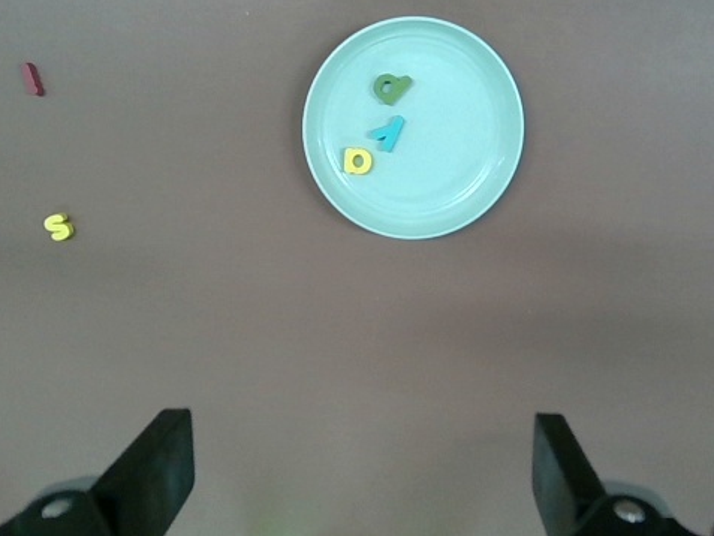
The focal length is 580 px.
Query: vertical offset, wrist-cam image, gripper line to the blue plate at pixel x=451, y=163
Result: You need 63 mm up.
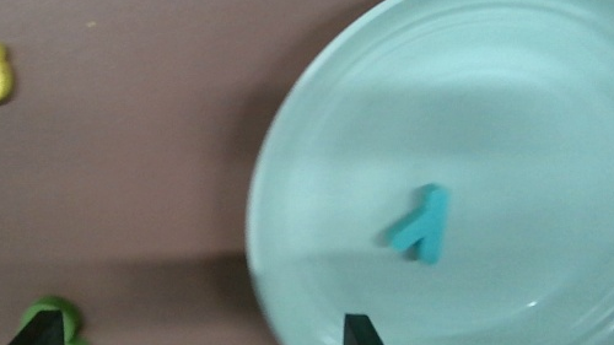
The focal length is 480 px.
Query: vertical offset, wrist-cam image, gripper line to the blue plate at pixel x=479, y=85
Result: You need 83 mm up.
